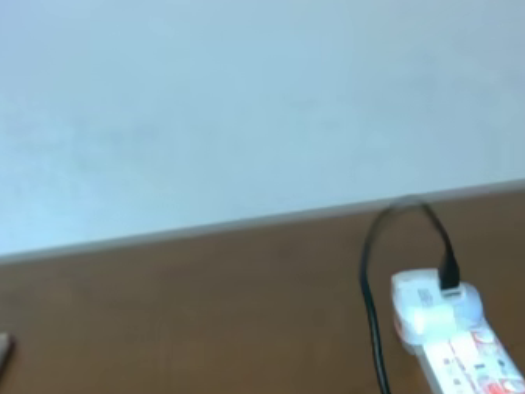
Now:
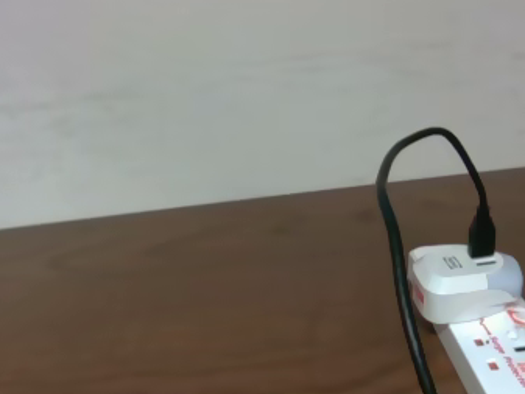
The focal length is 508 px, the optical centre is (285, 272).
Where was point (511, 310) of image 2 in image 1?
[474, 331]
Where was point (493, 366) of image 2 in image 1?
[456, 382]
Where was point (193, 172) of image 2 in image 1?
[199, 198]
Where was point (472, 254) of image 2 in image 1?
[441, 286]
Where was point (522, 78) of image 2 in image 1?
[492, 108]
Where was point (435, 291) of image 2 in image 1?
[410, 320]
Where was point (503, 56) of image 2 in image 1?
[475, 90]
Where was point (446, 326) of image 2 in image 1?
[420, 346]
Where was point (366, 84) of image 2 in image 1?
[353, 118]
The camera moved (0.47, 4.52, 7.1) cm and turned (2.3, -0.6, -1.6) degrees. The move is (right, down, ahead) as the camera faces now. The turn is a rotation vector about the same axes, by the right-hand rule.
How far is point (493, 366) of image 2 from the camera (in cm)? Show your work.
Match in image 1: (456, 382)
Lens distortion: small
With the camera's turn undone = (456, 382) rotated by (-2.3, 0.6, 1.6) degrees = (460, 409)
Parallax in y = 409 - 366 = 43 px
Pixels from centre = 409 - 272 = 137 px
Depth = (focal length * move down - pixels from centre * move ahead) / parallax = (508 * 4.52 - 137 * 7.1) / 43 = (2296.16 - 972.7) / 43 = 1323.46 / 43 = 30.8 cm
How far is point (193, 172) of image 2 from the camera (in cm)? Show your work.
Match in image 1: (199, 198)
Lens distortion: small
With the camera's turn undone = (199, 198) rotated by (-2.3, 0.6, 1.6) degrees = (207, 217)
Parallax in y = 217 - 172 = 45 px
Pixels from centre = 217 - 272 = -55 px
Depth = (focal length * move down - pixels from centre * move ahead) / parallax = (508 * 4.52 - (-55) * 7.1) / 45 = (2296.16 - (-390.5)) / 45 = 2686.66 / 45 = 59.7 cm
